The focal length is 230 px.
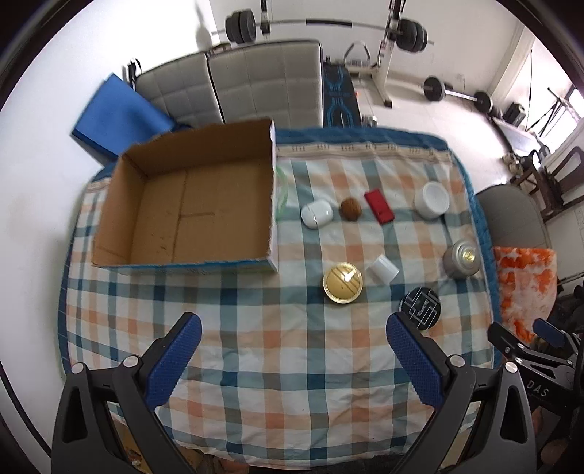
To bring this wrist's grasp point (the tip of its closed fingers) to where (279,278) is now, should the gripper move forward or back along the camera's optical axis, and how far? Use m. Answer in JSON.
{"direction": "forward", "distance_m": 0.224}

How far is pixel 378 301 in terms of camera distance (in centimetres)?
33.5

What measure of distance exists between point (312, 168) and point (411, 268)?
26.0cm

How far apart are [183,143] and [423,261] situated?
495 mm

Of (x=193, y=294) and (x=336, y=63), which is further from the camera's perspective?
(x=336, y=63)

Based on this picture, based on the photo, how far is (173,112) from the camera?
74.1 centimetres

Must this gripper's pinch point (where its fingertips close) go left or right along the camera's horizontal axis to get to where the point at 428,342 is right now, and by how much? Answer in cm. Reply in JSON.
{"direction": "right", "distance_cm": 6.0}

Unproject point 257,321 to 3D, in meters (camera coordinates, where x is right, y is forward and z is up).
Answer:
(-0.056, 0.334, -0.114)

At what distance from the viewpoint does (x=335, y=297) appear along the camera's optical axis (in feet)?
1.061

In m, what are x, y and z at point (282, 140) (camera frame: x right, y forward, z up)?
(-0.022, 0.437, 0.228)

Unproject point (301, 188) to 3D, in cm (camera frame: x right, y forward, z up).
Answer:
(1.5, 40.5, 11.0)

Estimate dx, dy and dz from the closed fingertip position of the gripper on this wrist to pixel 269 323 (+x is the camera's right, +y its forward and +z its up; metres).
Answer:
(-0.036, 0.202, -0.082)

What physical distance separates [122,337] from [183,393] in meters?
0.174

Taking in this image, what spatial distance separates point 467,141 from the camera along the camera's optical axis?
134.1 centimetres

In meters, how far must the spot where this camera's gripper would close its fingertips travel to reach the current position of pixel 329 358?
0.232

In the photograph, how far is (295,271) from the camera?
358mm

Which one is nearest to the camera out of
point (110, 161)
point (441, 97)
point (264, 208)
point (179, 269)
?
point (179, 269)

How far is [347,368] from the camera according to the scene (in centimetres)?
30.3

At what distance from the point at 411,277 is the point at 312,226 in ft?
0.632

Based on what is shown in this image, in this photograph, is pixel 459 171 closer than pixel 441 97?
Yes

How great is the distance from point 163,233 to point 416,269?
475 millimetres

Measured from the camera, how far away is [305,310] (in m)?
0.337

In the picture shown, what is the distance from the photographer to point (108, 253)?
12.23 inches

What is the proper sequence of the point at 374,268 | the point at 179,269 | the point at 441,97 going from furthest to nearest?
1. the point at 441,97
2. the point at 374,268
3. the point at 179,269

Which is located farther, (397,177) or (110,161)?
(110,161)

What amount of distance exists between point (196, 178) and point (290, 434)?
0.509 meters

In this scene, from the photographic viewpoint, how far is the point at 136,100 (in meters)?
0.563
